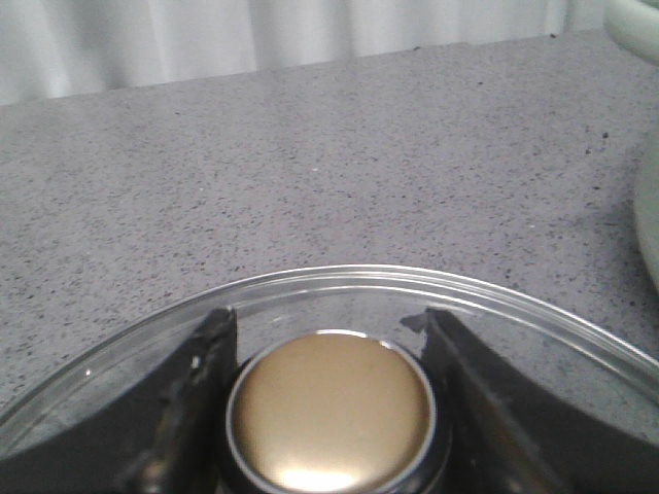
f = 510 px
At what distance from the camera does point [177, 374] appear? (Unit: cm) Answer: about 8.3 centimetres
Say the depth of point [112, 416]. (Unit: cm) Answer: about 7.1 centimetres
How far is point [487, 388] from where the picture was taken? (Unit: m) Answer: about 0.079 metres
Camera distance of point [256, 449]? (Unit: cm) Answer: about 8.2 centimetres
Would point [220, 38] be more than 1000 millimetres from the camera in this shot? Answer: no
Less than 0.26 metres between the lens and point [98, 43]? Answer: no
